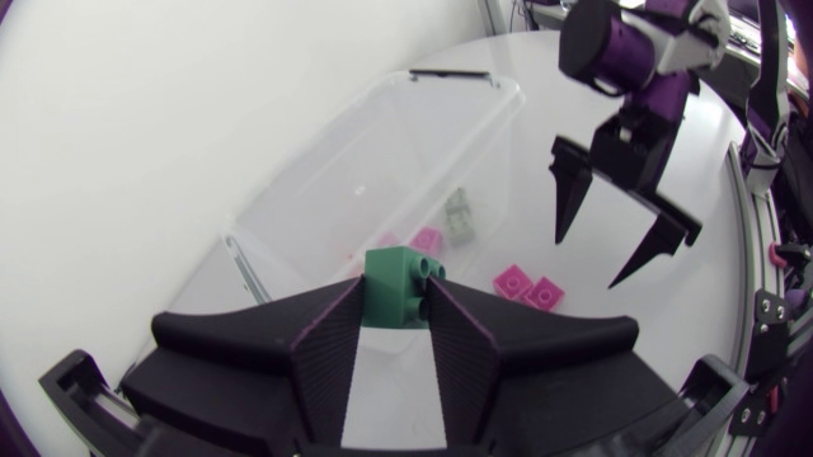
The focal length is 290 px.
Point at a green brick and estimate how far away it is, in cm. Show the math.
Position in the image: (399, 268)
Edge pixels: (402, 327), (406, 247)
Size in the image = sqrt((406 - 402)**2 + (327 - 247)**2) = 80 px
Physical size ~ 2.9 cm
Distance = focal length * physical size / size in the image = 290 * 2.9 / 80 = 10.5 cm
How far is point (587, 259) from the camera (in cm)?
26.8
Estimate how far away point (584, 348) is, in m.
0.036
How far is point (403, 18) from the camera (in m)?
0.801
